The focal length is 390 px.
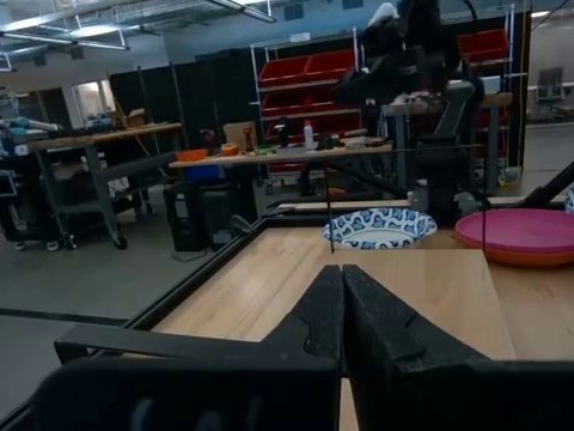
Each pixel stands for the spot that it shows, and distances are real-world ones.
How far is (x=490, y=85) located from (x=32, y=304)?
328.2 centimetres

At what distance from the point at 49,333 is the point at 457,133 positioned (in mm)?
2516

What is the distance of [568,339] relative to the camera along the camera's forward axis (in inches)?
14.33

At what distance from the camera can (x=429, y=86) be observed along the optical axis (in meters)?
0.538

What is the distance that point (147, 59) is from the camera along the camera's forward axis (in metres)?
5.012

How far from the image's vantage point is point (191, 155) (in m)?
3.525

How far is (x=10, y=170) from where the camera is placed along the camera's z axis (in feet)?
11.909

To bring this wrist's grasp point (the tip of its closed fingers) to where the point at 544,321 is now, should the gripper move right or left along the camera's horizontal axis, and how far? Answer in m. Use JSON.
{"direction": "right", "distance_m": 0.261}

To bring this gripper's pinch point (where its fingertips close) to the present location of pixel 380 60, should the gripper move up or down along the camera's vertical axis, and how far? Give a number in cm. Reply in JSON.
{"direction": "up", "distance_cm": 23.7}

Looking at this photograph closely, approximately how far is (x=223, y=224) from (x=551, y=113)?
3.667 m

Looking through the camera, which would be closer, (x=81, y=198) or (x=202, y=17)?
(x=81, y=198)

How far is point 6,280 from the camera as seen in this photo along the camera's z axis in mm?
3262

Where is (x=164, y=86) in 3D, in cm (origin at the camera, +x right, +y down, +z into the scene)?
(-134.9, -142.2, 437.1)

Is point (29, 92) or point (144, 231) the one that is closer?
point (144, 231)

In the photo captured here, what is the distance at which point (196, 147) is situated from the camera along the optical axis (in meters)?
4.331

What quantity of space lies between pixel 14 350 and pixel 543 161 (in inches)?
163.59

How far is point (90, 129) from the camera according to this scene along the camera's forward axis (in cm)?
375.8

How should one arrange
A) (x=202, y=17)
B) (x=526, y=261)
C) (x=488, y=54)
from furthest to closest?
(x=202, y=17) → (x=488, y=54) → (x=526, y=261)

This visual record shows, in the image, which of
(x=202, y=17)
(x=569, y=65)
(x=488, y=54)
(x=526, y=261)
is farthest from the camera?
(x=202, y=17)

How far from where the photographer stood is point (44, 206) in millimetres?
3801

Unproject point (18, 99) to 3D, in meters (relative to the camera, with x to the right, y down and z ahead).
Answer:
(-3.256, -1.403, 4.886)

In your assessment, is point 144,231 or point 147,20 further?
point 147,20

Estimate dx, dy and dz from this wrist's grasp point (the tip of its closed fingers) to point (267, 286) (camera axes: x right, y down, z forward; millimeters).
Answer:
(-45, 84, 461)

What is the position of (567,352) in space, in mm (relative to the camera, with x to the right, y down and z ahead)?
(267, 131, 348)

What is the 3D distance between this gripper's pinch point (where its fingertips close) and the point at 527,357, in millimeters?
340

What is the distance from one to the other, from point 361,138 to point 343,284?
3.331 meters

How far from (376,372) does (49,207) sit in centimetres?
436.6
